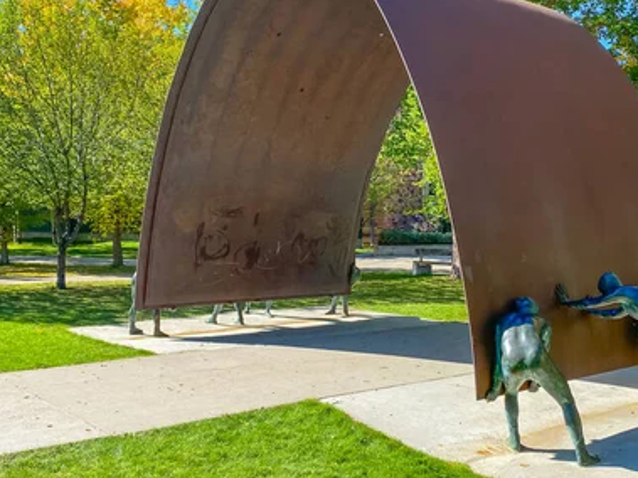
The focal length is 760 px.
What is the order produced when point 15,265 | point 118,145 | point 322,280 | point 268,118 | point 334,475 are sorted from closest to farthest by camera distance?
point 334,475 < point 268,118 < point 322,280 < point 118,145 < point 15,265

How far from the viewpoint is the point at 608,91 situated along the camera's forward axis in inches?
301

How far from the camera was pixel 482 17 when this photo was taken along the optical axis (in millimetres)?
6815

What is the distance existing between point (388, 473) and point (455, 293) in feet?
43.4

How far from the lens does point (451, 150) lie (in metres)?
5.80

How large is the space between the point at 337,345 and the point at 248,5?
4835mm

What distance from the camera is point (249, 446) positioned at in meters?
6.14

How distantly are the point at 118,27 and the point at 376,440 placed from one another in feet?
56.1

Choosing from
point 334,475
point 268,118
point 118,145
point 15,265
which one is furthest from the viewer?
point 15,265

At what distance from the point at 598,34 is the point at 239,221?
10679 millimetres

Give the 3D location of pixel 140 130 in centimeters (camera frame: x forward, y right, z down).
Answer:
(2113, -489, -300)

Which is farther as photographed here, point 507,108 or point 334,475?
point 507,108

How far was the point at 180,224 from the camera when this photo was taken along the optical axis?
36.0ft

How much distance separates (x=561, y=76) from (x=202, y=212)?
228 inches

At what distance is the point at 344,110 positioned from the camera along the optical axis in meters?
11.6

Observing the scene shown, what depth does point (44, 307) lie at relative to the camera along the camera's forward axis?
1570cm

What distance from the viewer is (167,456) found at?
5888mm

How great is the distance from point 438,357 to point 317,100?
4.16 meters

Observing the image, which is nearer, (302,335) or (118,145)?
(302,335)

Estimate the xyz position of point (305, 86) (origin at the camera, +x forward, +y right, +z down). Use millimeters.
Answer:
(10887, -190, -2201)

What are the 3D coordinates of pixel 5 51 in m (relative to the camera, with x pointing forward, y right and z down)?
(18.54, -7.47, -4.50)

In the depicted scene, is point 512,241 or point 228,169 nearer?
point 512,241

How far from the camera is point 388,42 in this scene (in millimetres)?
10955
